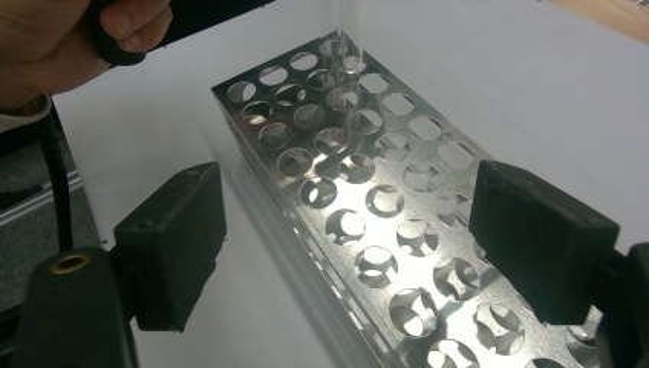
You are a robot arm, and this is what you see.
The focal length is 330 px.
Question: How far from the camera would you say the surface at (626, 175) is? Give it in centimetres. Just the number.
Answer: 24.0

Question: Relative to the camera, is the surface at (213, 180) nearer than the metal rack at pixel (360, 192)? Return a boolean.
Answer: True

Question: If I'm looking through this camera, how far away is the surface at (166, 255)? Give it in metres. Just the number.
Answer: 0.067

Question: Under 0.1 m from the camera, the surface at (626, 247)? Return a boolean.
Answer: False

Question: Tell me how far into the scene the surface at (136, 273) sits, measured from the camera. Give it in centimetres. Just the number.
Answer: 6.6

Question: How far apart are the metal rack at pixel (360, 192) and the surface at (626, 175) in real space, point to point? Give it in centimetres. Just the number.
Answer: 21.6

